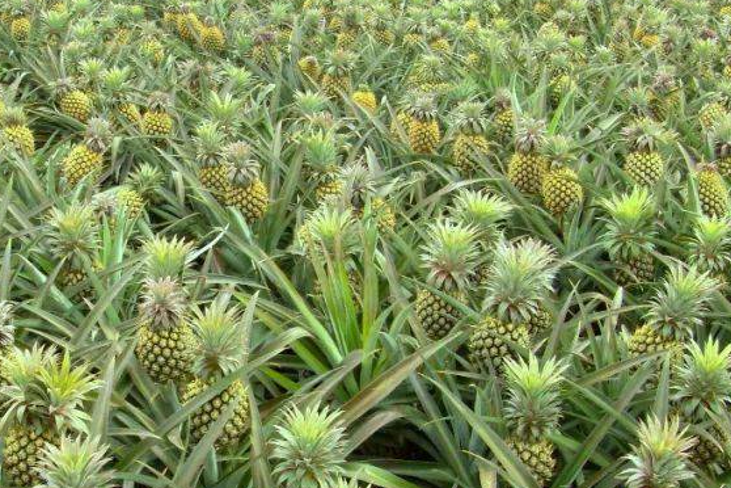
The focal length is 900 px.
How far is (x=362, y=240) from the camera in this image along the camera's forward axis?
8.09ft

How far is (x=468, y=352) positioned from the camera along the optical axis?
7.72 ft

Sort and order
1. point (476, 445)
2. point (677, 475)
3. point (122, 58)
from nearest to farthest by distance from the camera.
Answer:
point (677, 475) → point (476, 445) → point (122, 58)

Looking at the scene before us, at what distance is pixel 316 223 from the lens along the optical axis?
240cm

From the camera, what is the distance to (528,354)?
1904 millimetres

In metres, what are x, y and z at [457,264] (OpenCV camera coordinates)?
(0.20, 0.05, 2.06)

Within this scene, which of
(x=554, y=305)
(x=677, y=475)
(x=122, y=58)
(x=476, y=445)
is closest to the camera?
(x=677, y=475)

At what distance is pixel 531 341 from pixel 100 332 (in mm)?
1062

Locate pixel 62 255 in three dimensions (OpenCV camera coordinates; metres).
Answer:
(-0.80, 0.03, 2.31)

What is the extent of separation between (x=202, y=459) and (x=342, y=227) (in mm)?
872

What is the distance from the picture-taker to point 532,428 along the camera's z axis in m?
1.80

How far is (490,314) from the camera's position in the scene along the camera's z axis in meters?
2.09

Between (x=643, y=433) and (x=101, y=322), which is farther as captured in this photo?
(x=101, y=322)

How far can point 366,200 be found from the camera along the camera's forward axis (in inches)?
106

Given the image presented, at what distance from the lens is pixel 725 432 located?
1.88m

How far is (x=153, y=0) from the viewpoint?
563cm

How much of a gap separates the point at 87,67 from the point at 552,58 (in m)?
2.04

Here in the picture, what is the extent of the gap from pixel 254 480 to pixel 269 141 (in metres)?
1.85

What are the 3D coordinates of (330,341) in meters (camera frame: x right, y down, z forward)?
(-0.09, 0.24, 2.20)

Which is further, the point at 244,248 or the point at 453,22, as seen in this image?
the point at 453,22

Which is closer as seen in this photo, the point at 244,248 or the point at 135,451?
the point at 135,451

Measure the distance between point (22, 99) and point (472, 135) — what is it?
1978 millimetres

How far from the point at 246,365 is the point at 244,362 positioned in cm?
4
